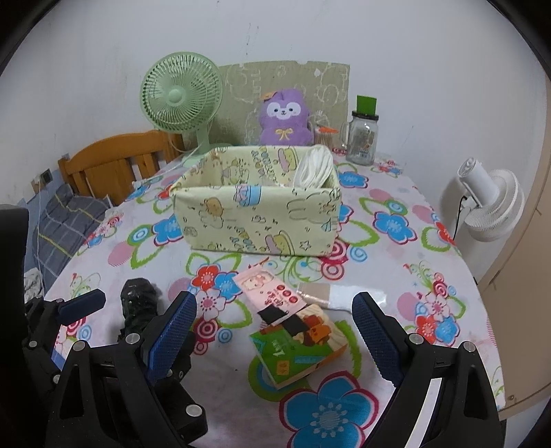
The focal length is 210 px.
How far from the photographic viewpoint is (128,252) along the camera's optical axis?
290 mm

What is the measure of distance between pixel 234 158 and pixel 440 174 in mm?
735

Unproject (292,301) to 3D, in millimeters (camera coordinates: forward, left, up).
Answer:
(196, -18, -62)

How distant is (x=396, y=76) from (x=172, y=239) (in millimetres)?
728

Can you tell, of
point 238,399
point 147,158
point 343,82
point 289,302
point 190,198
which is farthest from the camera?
point 147,158

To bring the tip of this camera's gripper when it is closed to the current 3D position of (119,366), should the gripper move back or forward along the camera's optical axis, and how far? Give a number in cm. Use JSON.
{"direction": "back", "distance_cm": 8.2}

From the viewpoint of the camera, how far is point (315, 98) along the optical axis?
52.8cm

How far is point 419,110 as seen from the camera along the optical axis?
0.470 m

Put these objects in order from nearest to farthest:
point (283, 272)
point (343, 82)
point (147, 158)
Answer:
point (283, 272) < point (343, 82) < point (147, 158)

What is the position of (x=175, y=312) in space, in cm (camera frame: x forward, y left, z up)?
(8.7, 4.6, -3.5)

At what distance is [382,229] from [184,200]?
0.940ft

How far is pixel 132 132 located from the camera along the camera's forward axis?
631 mm

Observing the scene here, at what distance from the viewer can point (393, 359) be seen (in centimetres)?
6.2

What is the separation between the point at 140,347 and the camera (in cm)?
6.1

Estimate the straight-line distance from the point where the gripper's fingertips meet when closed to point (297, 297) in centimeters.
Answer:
7.6

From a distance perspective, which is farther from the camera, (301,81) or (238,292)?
(301,81)

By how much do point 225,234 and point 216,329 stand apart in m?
0.112

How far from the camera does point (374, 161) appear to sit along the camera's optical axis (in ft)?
1.761

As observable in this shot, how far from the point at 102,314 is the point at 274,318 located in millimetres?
231

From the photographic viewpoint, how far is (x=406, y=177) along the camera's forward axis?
1.505 feet

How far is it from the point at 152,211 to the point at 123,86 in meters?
0.644

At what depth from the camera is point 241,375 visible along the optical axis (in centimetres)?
16.0

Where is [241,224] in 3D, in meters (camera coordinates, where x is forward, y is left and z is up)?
(0.238, 0.037, 0.013)

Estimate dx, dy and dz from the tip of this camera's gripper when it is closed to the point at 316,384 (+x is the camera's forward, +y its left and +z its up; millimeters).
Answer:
(22, -37, -94)

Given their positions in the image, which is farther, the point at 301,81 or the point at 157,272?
the point at 301,81

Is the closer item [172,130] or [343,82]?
[172,130]

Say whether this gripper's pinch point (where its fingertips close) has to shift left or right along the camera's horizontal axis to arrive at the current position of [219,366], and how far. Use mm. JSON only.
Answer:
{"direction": "left", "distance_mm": 52}
